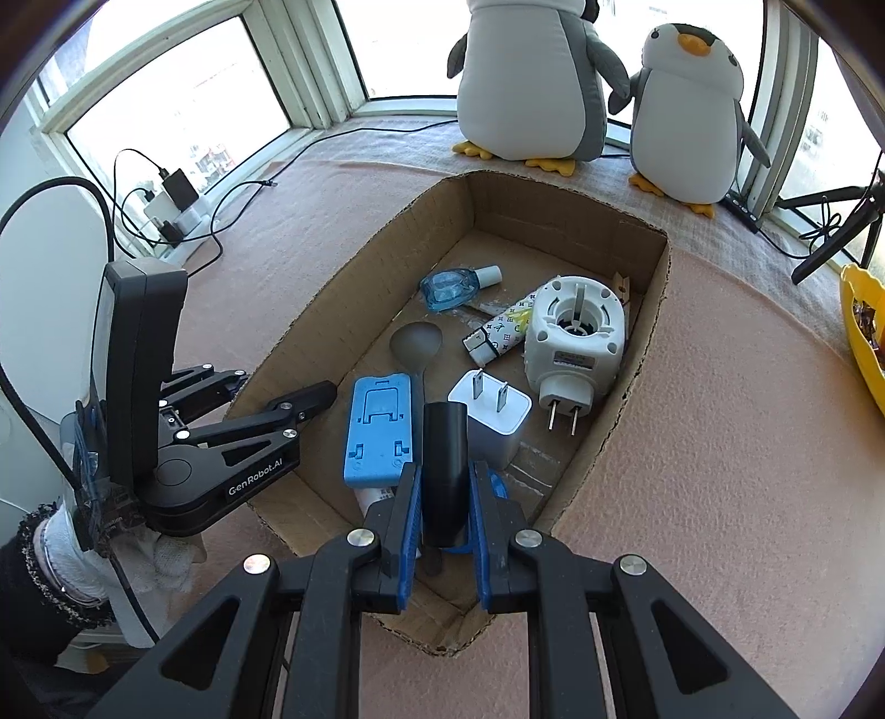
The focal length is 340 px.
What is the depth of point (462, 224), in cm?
26.2
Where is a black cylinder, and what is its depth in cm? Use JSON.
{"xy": [446, 443], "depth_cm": 12.0}
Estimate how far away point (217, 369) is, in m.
0.267
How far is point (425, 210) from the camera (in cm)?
22.5
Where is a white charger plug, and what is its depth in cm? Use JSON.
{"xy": [493, 415], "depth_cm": 15.1}
